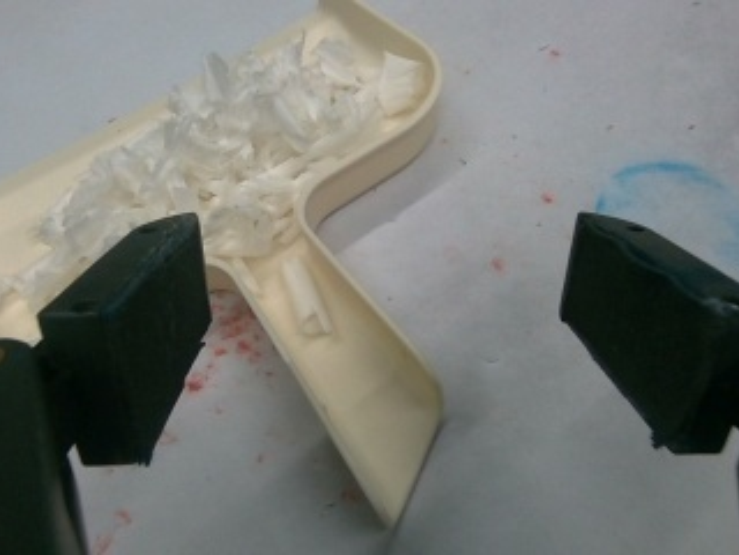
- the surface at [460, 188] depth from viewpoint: 165mm
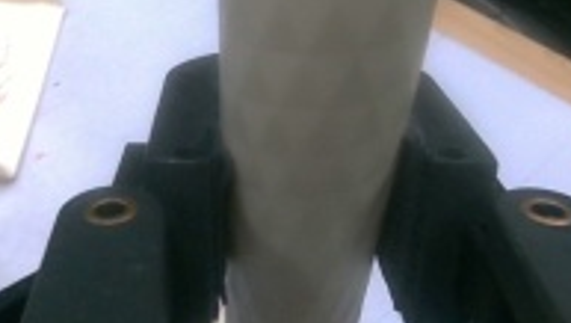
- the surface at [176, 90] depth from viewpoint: 93mm
